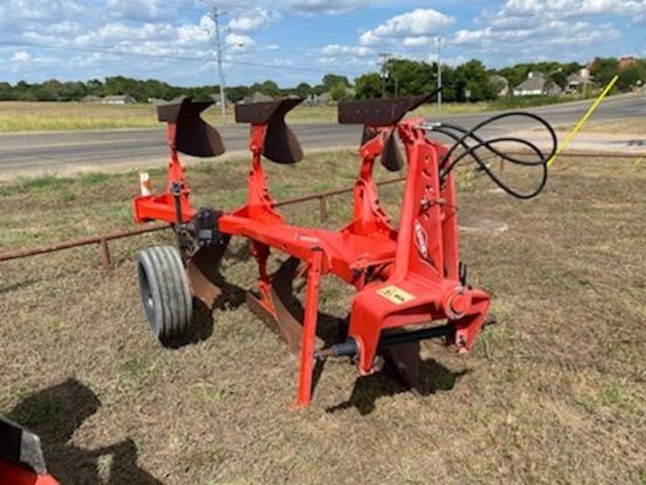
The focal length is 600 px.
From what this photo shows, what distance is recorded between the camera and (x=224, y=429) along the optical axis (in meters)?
3.38

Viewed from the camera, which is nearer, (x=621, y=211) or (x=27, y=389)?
(x=27, y=389)

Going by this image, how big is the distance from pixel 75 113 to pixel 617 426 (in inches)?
2136

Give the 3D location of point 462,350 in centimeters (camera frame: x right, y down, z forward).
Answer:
(72, 56, 313)

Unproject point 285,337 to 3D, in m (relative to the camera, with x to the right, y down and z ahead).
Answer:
(-0.28, 0.70, 4.45)

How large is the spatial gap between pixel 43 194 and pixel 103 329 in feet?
20.5

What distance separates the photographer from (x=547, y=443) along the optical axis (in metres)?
3.19

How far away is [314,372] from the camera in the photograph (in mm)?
3941

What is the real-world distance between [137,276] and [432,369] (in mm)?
3168

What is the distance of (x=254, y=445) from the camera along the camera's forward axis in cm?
322

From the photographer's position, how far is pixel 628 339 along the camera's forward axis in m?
4.40

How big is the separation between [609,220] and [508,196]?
218 cm

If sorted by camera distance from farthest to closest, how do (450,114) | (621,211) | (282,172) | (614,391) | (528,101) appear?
1. (528,101)
2. (450,114)
3. (282,172)
4. (621,211)
5. (614,391)

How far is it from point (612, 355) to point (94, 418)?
11.1 ft

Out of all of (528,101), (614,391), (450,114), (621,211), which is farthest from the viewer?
(528,101)

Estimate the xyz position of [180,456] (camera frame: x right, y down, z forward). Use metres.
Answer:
(-0.75, 1.12, 3.16)

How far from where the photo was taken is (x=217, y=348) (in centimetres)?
442

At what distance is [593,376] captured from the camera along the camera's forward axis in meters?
3.88

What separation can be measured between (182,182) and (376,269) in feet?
7.54

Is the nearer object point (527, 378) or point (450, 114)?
point (527, 378)

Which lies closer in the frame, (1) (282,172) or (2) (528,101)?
(1) (282,172)

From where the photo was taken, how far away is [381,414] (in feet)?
11.5

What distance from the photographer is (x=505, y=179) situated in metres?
12.6
